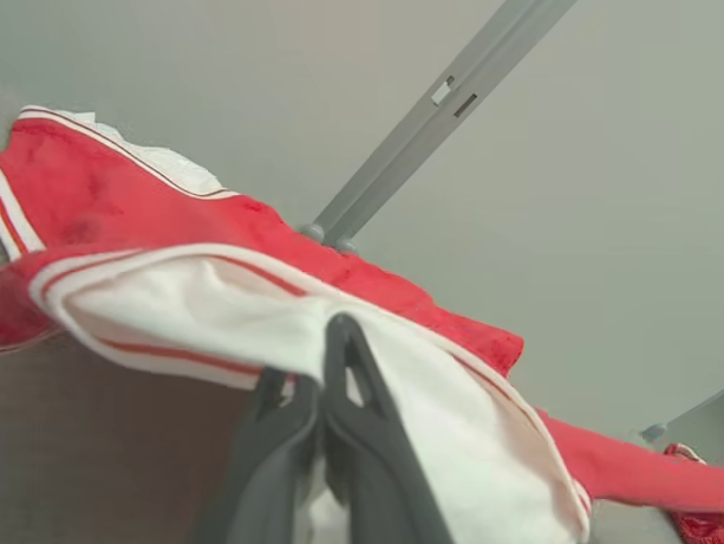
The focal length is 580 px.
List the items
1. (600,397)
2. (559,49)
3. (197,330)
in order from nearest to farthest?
(197,330)
(559,49)
(600,397)

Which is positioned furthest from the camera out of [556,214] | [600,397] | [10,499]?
[600,397]

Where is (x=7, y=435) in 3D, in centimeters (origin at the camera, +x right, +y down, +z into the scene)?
(-12.2, 5.6, 18.4)

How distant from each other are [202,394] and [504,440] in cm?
16.0

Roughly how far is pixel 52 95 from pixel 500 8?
51.3 cm

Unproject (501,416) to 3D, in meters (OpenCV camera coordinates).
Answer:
(0.033, 0.035, 0.140)

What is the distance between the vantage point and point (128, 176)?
0.305 meters

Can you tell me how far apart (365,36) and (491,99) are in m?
0.191

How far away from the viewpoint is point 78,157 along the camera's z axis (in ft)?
1.008

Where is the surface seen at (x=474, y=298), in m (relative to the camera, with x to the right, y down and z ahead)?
(0.187, 0.045, 0.983)

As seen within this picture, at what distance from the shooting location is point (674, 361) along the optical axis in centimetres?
119.6

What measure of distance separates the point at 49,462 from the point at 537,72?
0.717m

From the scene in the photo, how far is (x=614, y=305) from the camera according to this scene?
1.056 metres

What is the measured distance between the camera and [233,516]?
0.064 m

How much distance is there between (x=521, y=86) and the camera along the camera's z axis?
2.471ft

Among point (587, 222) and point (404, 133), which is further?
point (587, 222)

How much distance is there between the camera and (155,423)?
22.9 centimetres

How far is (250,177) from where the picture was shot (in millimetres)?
745

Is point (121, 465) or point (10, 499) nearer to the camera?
point (10, 499)

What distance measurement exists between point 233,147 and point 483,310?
51.5 centimetres

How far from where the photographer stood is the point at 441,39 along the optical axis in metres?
0.687

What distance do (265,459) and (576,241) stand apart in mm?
940

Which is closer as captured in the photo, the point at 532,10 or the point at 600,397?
the point at 532,10
